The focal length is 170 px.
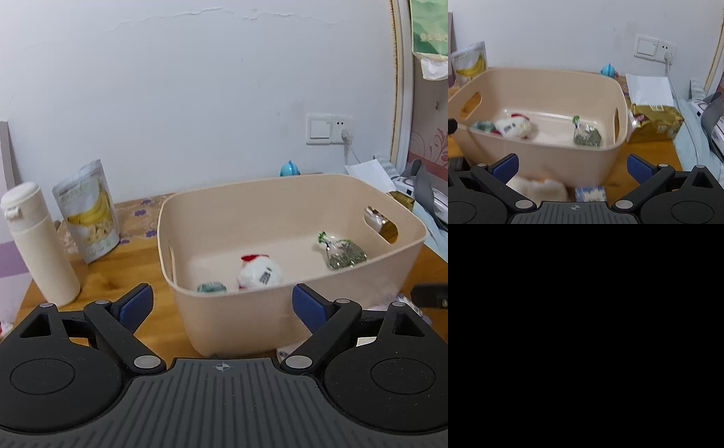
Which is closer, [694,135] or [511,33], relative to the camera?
[694,135]

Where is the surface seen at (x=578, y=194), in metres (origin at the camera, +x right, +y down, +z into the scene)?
(-0.010, 0.122, 0.230)

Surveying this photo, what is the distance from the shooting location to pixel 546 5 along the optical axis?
50.4cm

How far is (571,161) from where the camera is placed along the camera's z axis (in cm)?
19.5

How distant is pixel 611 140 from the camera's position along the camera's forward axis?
0.959ft

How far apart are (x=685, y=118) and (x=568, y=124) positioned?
32.9cm

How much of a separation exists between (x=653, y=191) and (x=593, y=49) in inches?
23.63

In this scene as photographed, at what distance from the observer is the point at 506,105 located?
0.391m

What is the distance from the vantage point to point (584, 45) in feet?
1.955

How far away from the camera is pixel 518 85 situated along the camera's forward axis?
1.192ft

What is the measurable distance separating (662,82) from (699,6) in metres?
0.436

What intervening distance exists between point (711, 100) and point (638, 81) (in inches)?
14.56

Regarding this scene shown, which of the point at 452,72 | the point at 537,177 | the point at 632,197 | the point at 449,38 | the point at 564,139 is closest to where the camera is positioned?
the point at 632,197

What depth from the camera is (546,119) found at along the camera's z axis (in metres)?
0.385

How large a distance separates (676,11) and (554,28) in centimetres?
46.9

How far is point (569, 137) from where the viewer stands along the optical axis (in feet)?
1.142

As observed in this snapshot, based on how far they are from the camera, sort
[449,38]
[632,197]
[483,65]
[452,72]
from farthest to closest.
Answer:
[452,72] > [449,38] > [483,65] > [632,197]

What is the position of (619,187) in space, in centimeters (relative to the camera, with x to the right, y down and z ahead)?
(5.8, 12.9, 26.7)

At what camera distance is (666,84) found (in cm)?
39.3

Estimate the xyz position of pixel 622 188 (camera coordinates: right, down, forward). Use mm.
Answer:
(65, 130, 266)

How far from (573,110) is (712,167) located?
17.40 inches

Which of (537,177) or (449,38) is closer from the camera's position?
(537,177)

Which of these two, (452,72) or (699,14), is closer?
(699,14)
